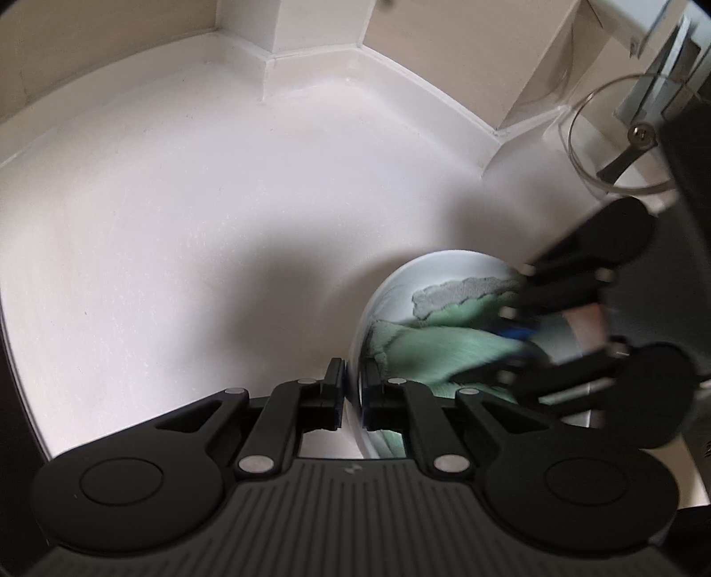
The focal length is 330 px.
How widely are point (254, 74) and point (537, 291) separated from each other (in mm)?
390

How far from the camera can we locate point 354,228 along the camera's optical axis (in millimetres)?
280

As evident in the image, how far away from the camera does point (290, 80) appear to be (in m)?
0.348

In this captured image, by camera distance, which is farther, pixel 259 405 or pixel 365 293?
pixel 365 293

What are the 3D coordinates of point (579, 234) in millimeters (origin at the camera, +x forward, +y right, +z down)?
(154, 124, -35)

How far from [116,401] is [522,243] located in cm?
40.7

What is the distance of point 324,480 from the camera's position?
5.5 cm

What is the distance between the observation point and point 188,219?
242mm

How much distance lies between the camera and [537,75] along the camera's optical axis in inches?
10.47

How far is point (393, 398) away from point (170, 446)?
0.224ft

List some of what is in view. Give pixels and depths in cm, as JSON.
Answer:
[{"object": "white desk", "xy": [178, 222], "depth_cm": 23.8}]

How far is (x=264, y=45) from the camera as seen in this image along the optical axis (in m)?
0.301

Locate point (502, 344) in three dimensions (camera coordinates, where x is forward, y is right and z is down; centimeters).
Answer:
(17.2, 8.1, 2.7)

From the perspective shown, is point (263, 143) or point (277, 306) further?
point (263, 143)

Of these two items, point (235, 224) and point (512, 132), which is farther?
point (512, 132)

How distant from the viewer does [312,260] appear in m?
0.254

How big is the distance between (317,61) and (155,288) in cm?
34.3

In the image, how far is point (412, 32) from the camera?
0.316m
